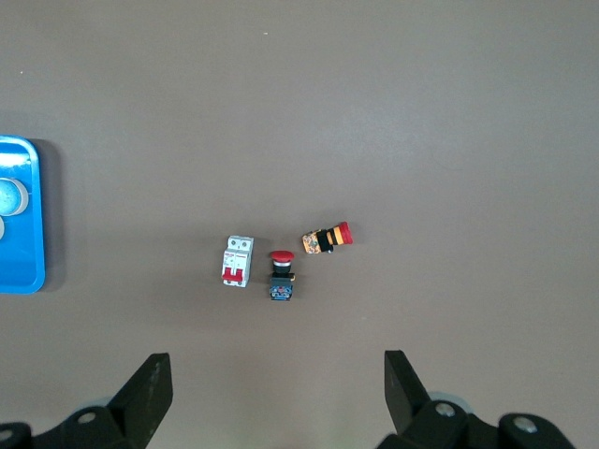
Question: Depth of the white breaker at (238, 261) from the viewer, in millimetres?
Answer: approximately 555mm

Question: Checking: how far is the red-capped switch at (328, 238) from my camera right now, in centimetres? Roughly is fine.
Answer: approximately 58cm

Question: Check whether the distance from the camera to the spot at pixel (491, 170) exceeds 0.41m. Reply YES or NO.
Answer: YES

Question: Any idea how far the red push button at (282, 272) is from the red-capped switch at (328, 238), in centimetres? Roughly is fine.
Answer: approximately 9cm

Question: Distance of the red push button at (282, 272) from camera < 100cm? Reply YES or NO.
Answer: YES

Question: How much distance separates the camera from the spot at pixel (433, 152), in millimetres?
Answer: approximately 580mm

